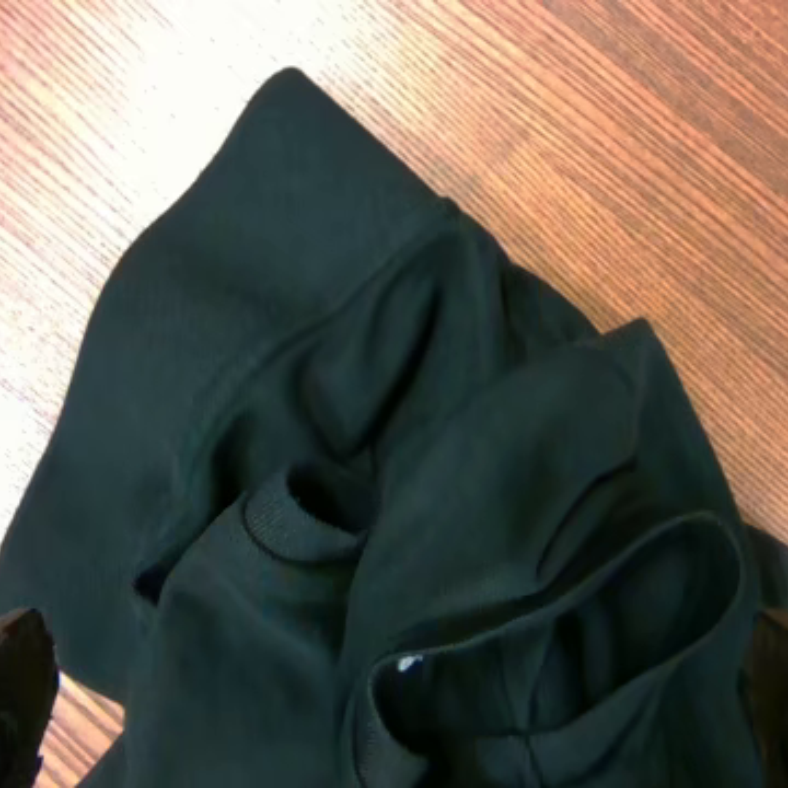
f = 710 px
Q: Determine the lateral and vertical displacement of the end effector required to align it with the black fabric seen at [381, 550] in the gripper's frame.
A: Left: 0.5 centimetres, down: 5.3 centimetres
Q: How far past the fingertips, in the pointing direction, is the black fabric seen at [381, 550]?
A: 8.8 centimetres
